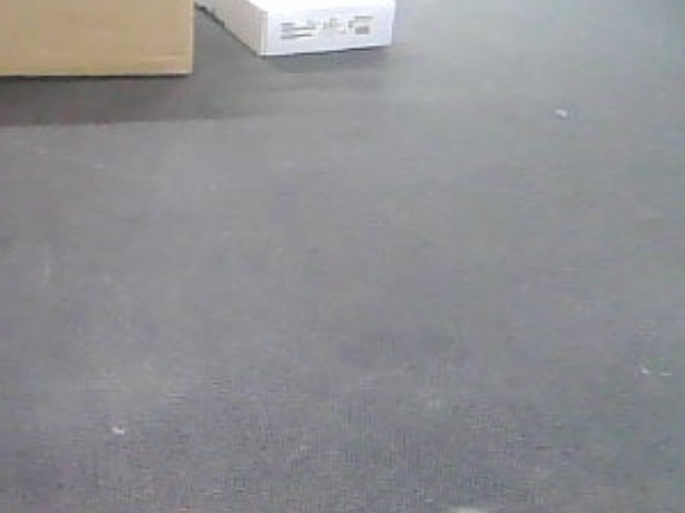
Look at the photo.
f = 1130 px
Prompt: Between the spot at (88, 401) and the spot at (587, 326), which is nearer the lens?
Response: the spot at (88, 401)

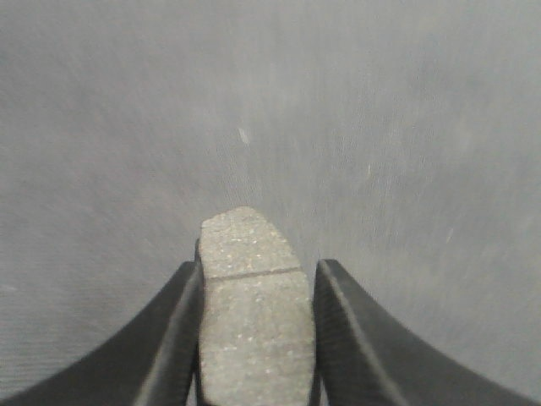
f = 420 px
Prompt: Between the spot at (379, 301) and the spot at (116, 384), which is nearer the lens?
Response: the spot at (116, 384)

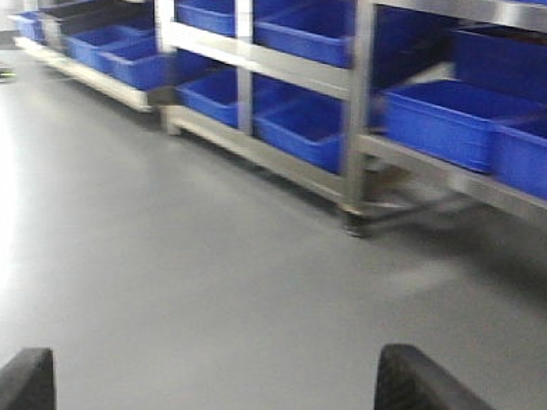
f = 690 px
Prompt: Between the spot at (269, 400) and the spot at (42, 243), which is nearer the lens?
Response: the spot at (269, 400)

